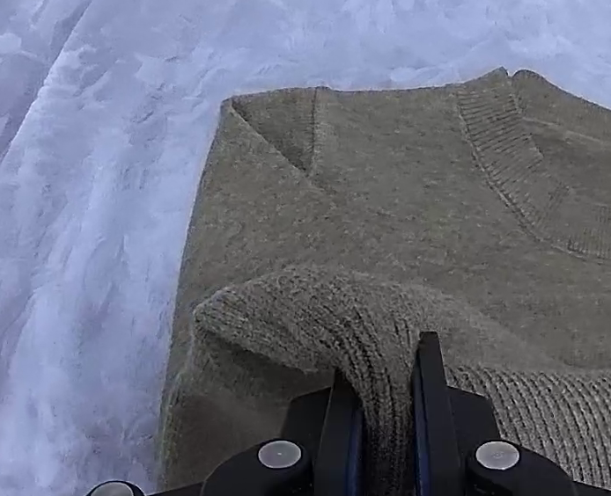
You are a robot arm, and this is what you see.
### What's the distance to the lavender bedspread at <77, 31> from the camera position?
10.6 inches

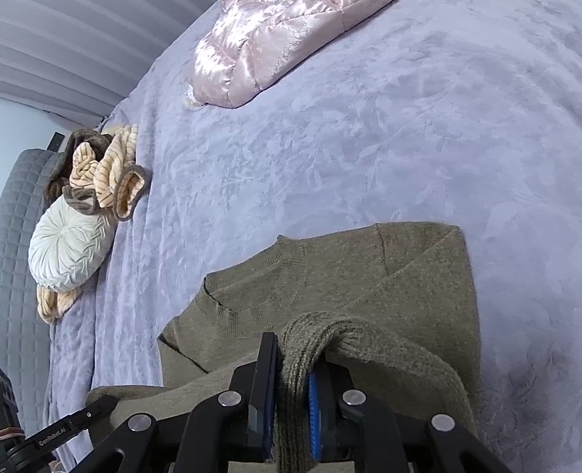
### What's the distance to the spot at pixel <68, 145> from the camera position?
31.1 inches

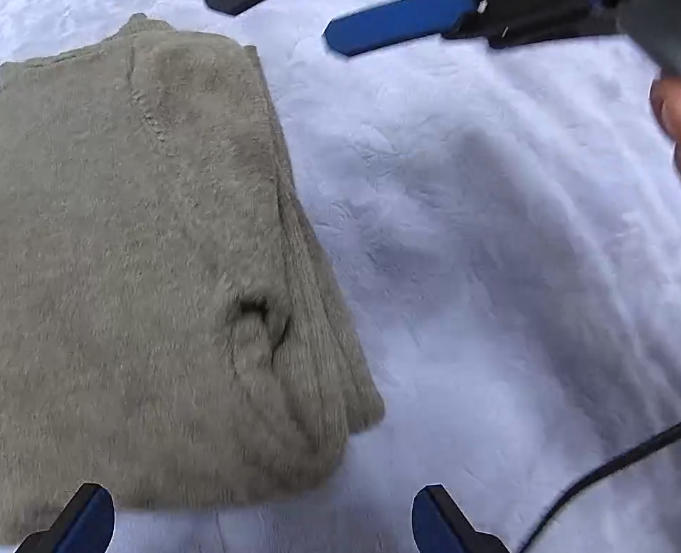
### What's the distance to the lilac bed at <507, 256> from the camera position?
9.4 inches

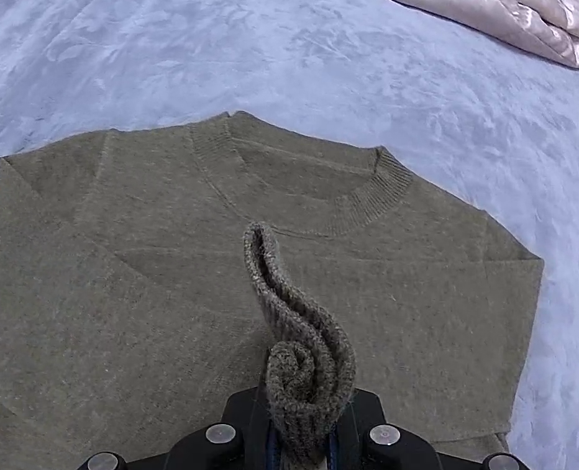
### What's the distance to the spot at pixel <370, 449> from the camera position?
2.9 inches

